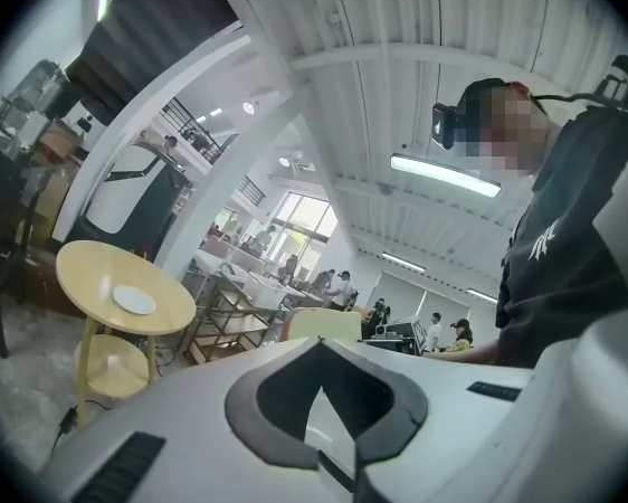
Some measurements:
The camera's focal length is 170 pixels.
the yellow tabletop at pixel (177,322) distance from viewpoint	43.8 cm
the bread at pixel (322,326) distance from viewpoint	20.4 cm
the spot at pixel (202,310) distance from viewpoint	109.5 cm
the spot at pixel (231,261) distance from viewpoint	166.9 cm
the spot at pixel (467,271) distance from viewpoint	294.7 cm
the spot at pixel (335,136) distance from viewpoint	191.3 cm
